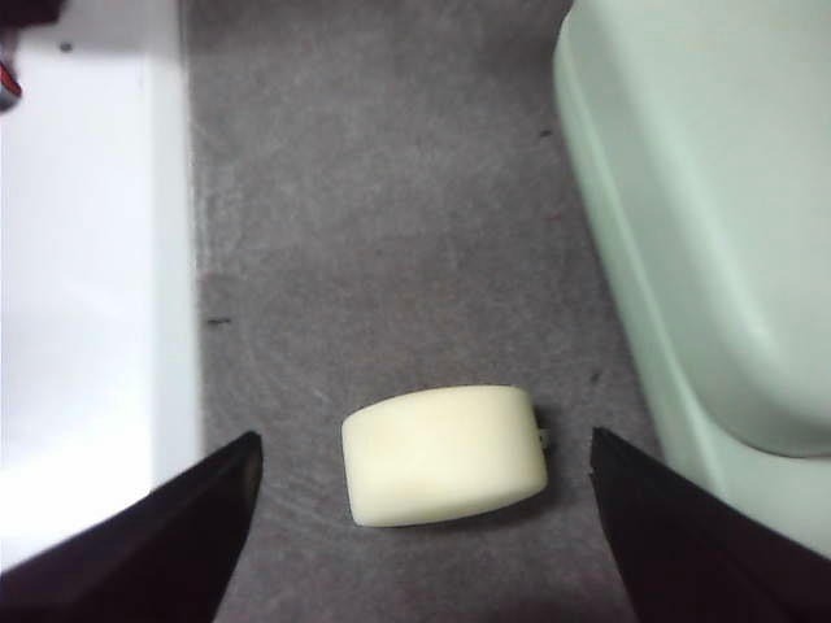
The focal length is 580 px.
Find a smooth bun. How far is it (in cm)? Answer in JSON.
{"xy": [444, 454], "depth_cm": 16.5}
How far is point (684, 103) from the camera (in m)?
0.151
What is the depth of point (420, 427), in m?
0.167
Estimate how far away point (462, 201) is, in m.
0.240
